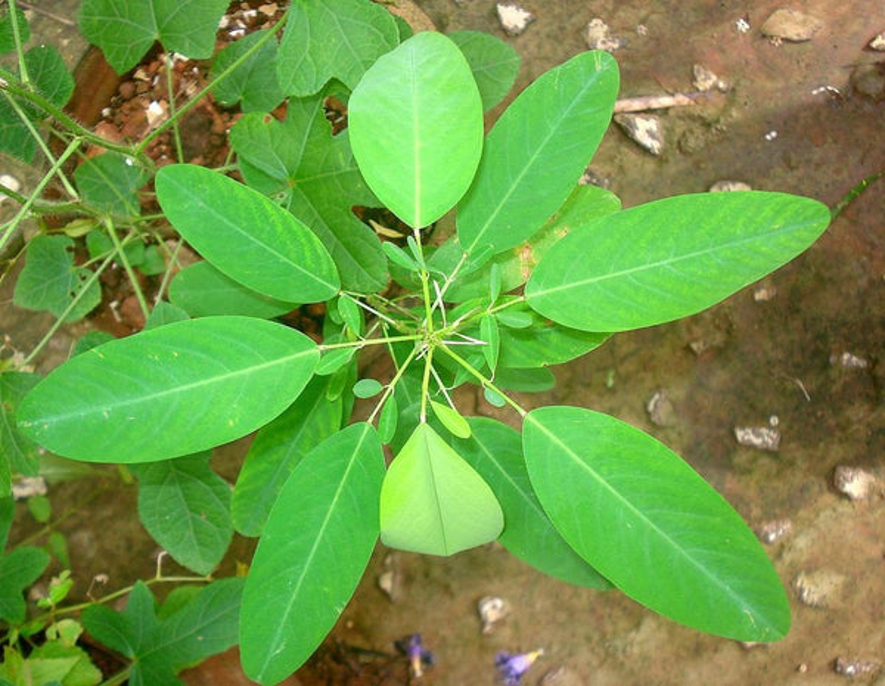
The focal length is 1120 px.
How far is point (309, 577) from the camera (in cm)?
27.8
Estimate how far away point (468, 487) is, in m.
0.275
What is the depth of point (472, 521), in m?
0.278
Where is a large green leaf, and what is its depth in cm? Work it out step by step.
Location: (168, 391)
Edge pixels: (21, 427), (316, 356)
Size in the image = √((316 − 21)² + (427 − 356)²) = 303 px
Actual size ≈ 7.4 cm
Depth = focal length × actual size ÷ size in the image = 1120 × 7.4 ÷ 303 = 27.4 cm
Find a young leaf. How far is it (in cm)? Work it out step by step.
Location: (670, 258)
Edge pixels: (528, 300), (829, 214)
Size in the image = √((829 − 528)² + (300 − 214)²) = 313 px
Actual size ≈ 7.5 cm
Depth = focal length × actual size ÷ size in the image = 1120 × 7.5 ÷ 313 = 26.8 cm
